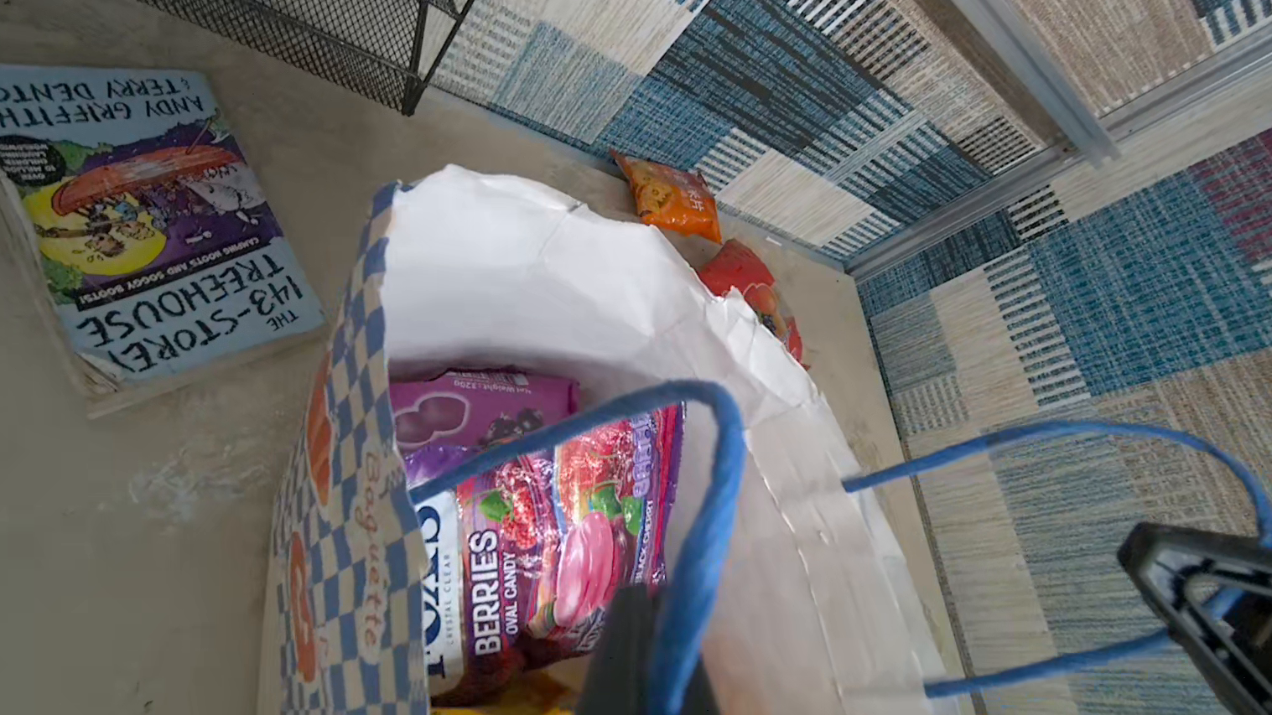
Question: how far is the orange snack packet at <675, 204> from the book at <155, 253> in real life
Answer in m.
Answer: around 0.459 metres

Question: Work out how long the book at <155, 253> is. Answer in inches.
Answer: around 7.7 inches

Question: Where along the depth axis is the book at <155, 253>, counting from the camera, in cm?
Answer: around 33.9 centimetres

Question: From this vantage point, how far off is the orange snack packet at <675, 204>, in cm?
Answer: around 65.1 centimetres

